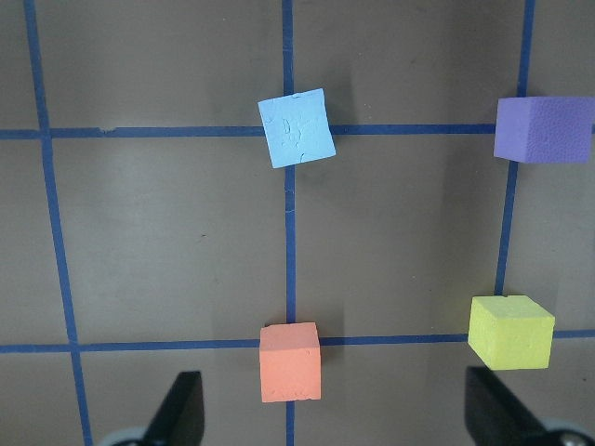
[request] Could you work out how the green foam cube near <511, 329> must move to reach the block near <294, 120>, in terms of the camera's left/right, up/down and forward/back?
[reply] Left by 221 millimeters, up by 201 millimeters, back by 58 millimeters.
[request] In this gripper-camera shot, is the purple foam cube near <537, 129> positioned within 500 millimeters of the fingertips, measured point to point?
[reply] Yes.
